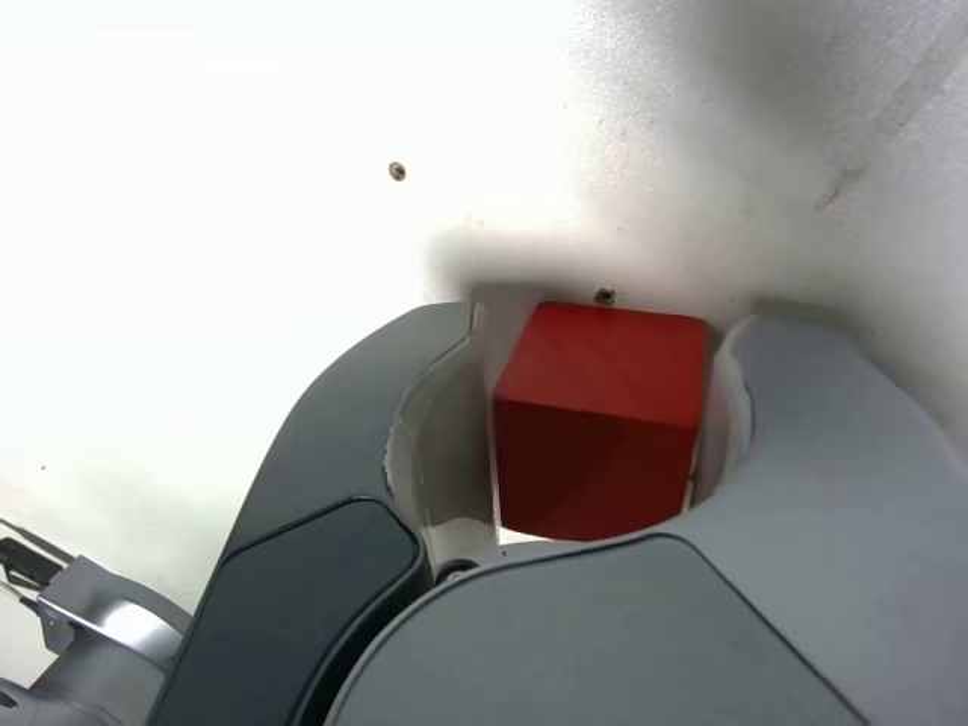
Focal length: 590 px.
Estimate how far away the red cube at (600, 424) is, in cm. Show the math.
Actual span ≈ 3.8 cm
Endpoints: (494, 414), (696, 434)
Span in pixels = √((696 − 494)² + (434 − 414)²) = 203 px
Distance = focal length × actual span / span in pixels = 590 × 3.8 / 203 = 11.0 cm
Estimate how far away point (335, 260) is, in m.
0.162
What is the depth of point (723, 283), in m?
0.131
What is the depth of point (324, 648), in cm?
6.0
